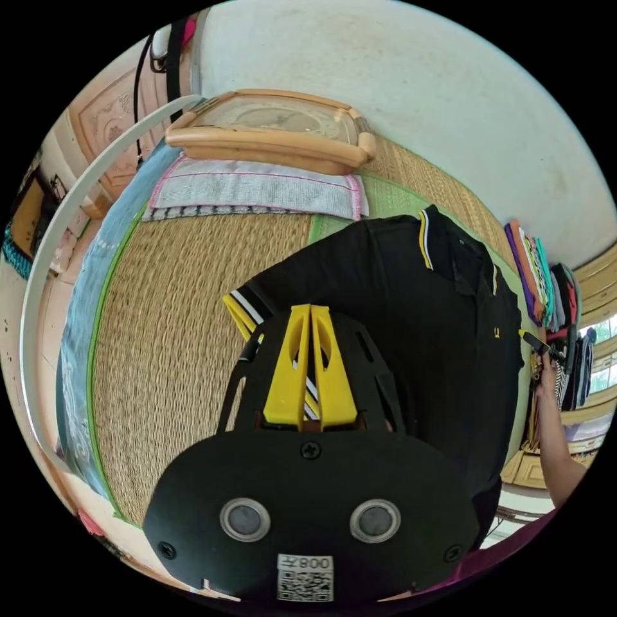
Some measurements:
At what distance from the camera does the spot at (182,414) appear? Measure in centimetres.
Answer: 18.6 centimeters
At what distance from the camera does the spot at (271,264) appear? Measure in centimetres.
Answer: 25.6 centimeters
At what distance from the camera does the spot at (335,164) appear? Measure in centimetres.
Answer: 27.8 centimeters
